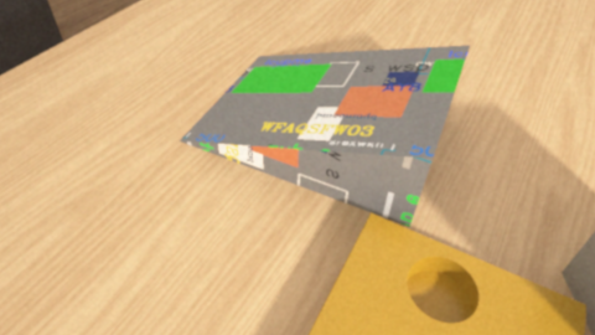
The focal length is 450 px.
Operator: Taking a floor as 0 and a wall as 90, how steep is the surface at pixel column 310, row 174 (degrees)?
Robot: 90
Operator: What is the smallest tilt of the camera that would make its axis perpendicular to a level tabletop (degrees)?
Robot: 42
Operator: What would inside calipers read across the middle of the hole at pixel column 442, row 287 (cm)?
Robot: 3.2
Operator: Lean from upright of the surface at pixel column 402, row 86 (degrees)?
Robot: 70
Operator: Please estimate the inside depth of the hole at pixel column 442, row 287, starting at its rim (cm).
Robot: 1.3
